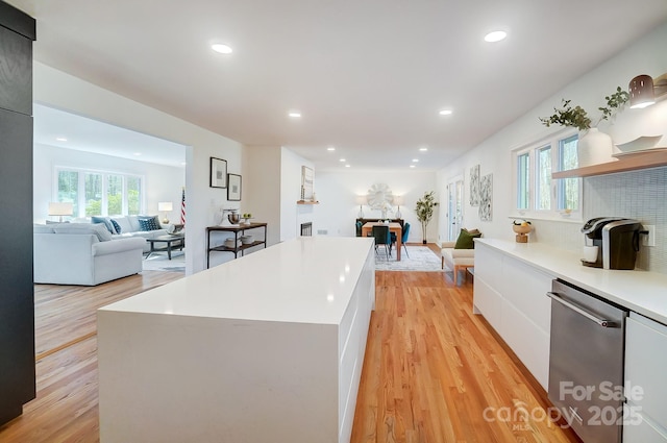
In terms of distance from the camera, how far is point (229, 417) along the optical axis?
1.09 meters

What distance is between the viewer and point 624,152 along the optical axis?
1875 millimetres

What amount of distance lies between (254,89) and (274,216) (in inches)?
132

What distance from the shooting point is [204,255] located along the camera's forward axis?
5.13 metres

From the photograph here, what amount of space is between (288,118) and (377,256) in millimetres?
4437

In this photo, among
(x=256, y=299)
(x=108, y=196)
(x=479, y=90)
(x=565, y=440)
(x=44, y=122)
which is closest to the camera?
(x=256, y=299)

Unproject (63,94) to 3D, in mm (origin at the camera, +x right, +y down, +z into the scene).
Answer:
(-2344, -1102, 2771)

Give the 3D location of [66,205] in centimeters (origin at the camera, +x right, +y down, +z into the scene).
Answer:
(-553, -32, 661)

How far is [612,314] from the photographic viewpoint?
54.4 inches

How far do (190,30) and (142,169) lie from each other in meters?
8.97

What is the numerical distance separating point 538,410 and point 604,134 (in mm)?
1903

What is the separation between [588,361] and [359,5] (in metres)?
2.16

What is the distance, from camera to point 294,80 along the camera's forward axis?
9.31 feet

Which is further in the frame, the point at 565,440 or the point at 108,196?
the point at 108,196

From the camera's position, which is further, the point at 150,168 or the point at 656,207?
the point at 150,168

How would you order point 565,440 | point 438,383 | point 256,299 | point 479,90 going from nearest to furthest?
1. point 256,299
2. point 565,440
3. point 438,383
4. point 479,90

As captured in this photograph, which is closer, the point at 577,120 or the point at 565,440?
the point at 565,440

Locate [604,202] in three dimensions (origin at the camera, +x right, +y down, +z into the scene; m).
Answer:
(1.98, -0.14, 2.33)

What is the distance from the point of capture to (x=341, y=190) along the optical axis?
10.9m

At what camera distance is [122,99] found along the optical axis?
3383mm

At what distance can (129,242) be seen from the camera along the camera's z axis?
5344 mm

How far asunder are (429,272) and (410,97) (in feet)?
11.8

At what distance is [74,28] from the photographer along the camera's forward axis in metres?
2.05
